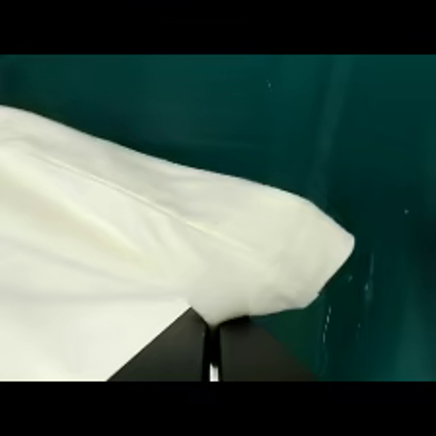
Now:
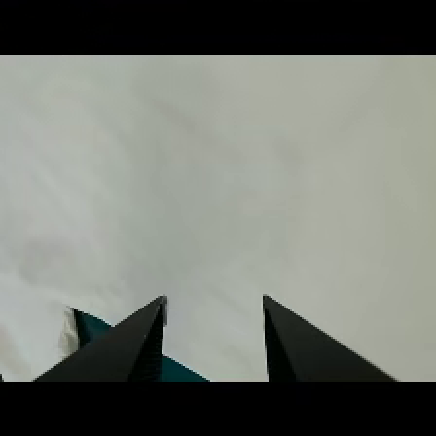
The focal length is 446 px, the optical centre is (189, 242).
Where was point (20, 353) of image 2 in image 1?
out of view
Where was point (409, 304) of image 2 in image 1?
out of view
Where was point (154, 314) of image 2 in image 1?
on the gripper
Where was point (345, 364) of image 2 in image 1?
on the gripper
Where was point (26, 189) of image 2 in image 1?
out of view
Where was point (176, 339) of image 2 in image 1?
out of view
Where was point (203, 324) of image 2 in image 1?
out of view
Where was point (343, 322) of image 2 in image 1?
out of view
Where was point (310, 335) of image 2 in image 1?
on the gripper
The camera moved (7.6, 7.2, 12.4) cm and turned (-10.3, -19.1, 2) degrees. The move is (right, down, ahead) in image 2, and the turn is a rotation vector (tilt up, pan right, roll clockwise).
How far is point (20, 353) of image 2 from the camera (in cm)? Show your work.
Match in image 1: out of view, so can't triangulate
Estimated depth ≈ 53.5 cm
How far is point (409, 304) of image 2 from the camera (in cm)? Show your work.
Match in image 1: out of view, so can't triangulate
Estimated depth ≈ 27.1 cm
